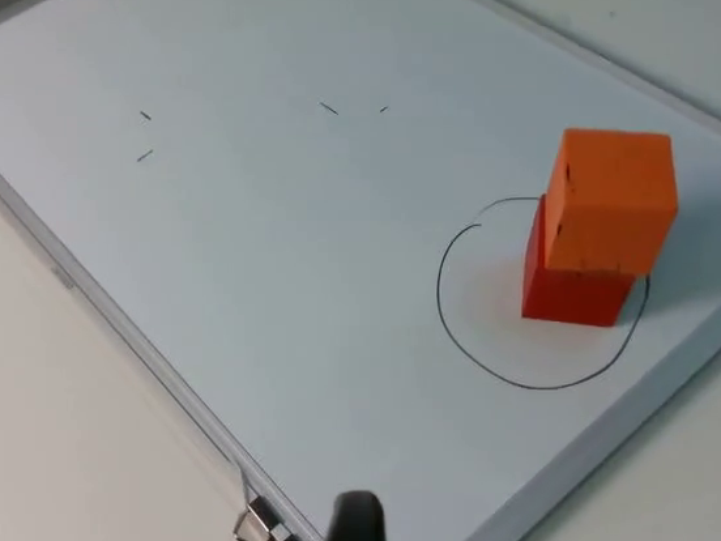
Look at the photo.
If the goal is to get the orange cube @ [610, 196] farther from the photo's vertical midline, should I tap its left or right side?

left

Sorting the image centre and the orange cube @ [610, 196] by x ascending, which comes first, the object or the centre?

the centre

